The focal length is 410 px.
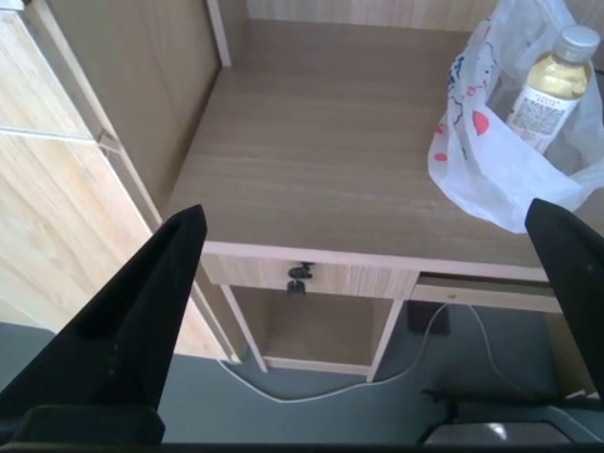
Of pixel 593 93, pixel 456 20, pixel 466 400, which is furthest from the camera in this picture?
pixel 466 400

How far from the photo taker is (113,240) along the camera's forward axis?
1.927ft

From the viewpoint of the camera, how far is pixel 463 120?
1.543 ft

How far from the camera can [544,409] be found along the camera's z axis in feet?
3.236

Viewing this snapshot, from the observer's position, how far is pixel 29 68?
0.355 m

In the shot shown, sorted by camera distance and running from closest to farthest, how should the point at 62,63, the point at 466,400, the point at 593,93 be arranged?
1. the point at 62,63
2. the point at 593,93
3. the point at 466,400

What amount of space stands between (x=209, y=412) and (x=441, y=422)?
1.845ft

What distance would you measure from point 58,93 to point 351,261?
0.319 m

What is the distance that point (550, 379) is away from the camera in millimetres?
1025

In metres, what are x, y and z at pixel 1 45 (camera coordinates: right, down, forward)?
(-0.234, -0.141, 0.341)

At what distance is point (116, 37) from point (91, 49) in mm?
42

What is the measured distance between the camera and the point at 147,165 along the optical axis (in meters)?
0.501

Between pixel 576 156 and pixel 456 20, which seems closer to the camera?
pixel 576 156

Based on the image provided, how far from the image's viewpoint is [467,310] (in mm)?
1144

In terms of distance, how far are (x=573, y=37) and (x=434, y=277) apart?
302mm

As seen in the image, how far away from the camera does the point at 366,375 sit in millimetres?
1012

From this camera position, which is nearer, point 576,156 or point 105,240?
point 576,156

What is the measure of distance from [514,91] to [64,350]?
0.648 meters

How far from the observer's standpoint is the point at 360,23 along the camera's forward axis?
28.06 inches

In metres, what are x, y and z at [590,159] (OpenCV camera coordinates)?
(0.343, -0.080, 0.484)

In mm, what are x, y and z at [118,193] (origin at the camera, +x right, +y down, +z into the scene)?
(-207, -37, 485)

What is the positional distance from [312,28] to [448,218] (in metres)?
0.429

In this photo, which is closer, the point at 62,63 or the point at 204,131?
the point at 62,63
